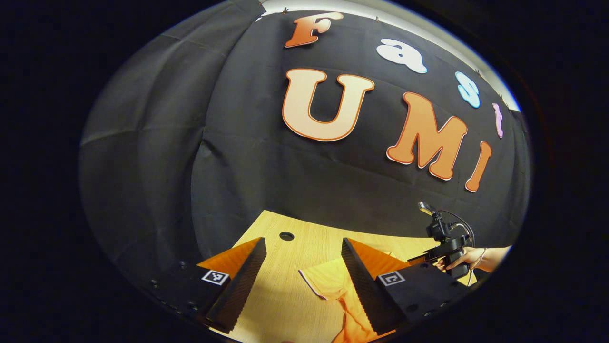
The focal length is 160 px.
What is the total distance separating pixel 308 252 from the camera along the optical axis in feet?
1.445

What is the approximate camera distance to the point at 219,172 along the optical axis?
0.543m

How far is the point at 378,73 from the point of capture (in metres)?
0.393

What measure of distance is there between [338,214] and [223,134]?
0.599m

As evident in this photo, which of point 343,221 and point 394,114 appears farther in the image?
point 343,221

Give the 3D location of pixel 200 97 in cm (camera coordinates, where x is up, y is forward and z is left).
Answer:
(32.5, 38.1, 38.2)

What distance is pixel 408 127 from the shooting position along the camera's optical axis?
43.4 cm

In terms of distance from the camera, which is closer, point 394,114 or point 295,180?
point 394,114

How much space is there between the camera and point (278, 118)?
1.770ft

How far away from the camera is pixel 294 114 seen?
0.521m

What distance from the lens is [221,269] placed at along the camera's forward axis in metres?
0.079

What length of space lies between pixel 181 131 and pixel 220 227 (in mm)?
497

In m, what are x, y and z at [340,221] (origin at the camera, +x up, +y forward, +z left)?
(-0.223, 0.630, -0.156)

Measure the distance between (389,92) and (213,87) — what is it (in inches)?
26.23

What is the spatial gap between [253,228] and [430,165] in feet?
2.415

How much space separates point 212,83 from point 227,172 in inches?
16.55

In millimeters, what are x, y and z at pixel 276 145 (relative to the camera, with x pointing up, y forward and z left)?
(137, 574, 112)

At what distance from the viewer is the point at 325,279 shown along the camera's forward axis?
0.325 metres

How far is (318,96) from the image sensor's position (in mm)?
482

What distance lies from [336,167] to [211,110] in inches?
21.66
